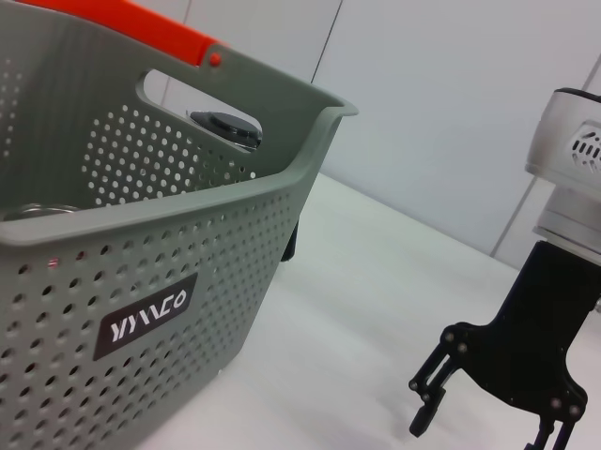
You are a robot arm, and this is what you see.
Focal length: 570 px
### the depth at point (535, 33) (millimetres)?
779 millimetres.

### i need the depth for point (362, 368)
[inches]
17.7 inches.

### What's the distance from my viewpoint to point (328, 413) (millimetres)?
385 millimetres.

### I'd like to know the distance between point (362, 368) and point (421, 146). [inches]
20.1 inches.

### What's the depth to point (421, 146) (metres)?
0.882 metres.

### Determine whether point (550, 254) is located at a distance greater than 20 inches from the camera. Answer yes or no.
No.

